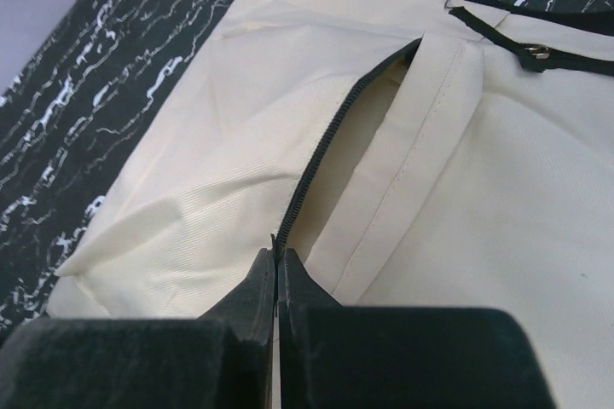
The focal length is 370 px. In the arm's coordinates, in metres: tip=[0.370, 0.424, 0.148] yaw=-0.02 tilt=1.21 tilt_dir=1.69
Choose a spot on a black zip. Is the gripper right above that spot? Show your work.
Black zip: pixel (540, 59)
Going straight down, the gripper lands at: (327, 281)
Error right in the picture: about 0.146 m
Error up in the picture: about 0.129 m
Picture right, in the arm's axes = (cos(yaw), sin(yaw)) = (cos(-0.02), sin(-0.02)) = (1.000, -0.020)
Picture up, in the arm's axes = (-sin(yaw), cos(yaw)) = (0.020, 1.000)
Move = error right * picture right + error up * picture up = 0.146 * (1.000, -0.020) + 0.129 * (0.020, 1.000) = (0.149, 0.126) m
New position = tip + move = (0.370, 0.424) + (0.149, 0.126) = (0.519, 0.550) m
Length of the move = sqrt(0.149^2 + 0.126^2) = 0.195 m
Lined up (within 0.02 m)? 0.195 >= 0.02, so no
